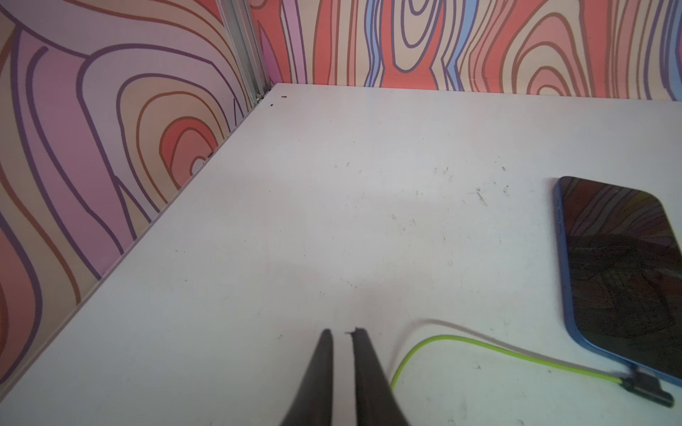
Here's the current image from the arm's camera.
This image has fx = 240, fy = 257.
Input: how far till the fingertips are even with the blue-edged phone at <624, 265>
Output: ~72 mm
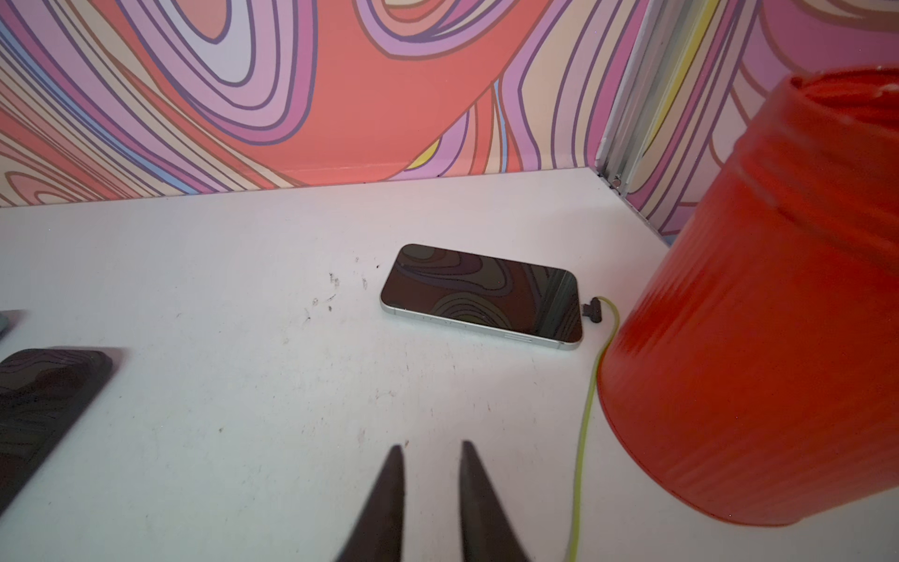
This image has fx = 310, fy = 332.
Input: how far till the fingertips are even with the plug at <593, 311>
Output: ~138 mm
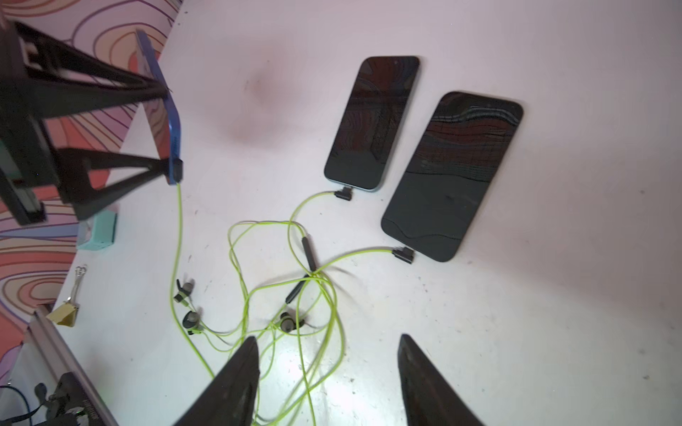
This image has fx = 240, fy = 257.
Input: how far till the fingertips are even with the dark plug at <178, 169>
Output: ~141 mm
